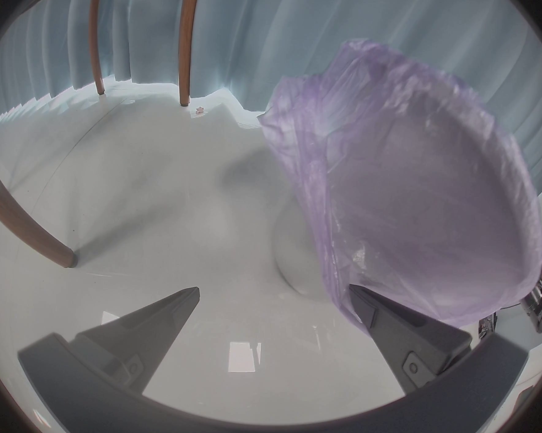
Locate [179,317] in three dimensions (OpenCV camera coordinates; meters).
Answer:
(-0.049, 0.055, 0.070)

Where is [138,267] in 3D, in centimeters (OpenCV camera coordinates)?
(-16.8, 6.7, 16.1)

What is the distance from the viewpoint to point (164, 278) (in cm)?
16.8

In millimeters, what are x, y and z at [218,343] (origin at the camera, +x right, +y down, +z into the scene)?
(-61, 151, 154)

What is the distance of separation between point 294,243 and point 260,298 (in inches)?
4.03

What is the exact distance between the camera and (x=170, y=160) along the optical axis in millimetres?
252

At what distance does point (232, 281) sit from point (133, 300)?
129 millimetres

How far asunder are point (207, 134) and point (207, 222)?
21.2cm

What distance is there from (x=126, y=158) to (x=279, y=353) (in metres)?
0.401

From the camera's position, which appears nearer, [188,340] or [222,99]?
[188,340]

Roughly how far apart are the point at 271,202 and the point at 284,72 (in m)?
0.330

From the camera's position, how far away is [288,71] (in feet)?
0.996

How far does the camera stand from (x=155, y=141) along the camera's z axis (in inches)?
10.20

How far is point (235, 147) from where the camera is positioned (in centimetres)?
31.8

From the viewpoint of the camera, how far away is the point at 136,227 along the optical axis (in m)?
0.182

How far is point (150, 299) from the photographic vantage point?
0.150m

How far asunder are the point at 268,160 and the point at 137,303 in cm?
33.2

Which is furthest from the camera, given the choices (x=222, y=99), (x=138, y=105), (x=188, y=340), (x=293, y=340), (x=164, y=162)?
(x=222, y=99)

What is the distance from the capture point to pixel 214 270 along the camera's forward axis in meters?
0.197

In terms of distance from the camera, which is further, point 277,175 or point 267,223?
point 277,175

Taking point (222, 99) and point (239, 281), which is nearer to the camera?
point (239, 281)

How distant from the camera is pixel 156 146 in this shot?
25.5 centimetres

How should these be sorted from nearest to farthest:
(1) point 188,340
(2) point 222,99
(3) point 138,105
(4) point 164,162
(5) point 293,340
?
1. (1) point 188,340
2. (5) point 293,340
3. (4) point 164,162
4. (3) point 138,105
5. (2) point 222,99
